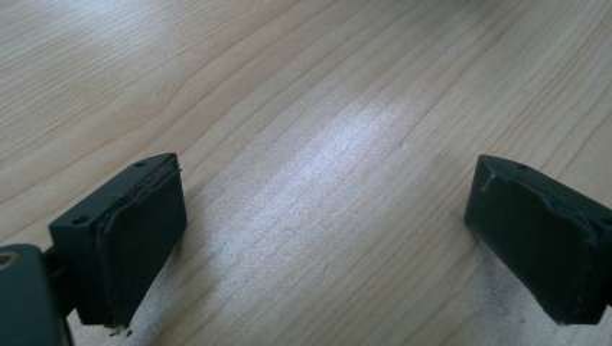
Query: What's the distance from my viewpoint to the spot at pixel <178, 248>, in cm?
Result: approx. 9.5 centimetres
Query: What's the distance from my viewpoint to the spot at pixel <443, 42>, in cm?
Result: approx. 13.1 centimetres
Query: What's the distance from my viewpoint to the spot at pixel <273, 278>, in cm?
Result: approx. 9.2 centimetres
Query: What's the distance from my viewpoint to the spot at pixel <97, 100>, in cm?
Result: approx. 11.6 centimetres
Query: What's the distance from my viewpoint to the spot at pixel <334, 219>, in cm?
Result: approx. 10.0 centimetres
Query: What's the distance from my viewpoint to the spot at pixel <205, 26>, in cm?
Result: approx. 13.2 centimetres
Query: Find the distance between the spot at pixel <377, 137> and the camera. Use cm.
Result: approx. 11.2 centimetres
Query: Report the point-to-point distance between the spot at pixel <97, 100> and the spot at pixel <377, 137>. Use cm.
Result: approx. 10.4 centimetres
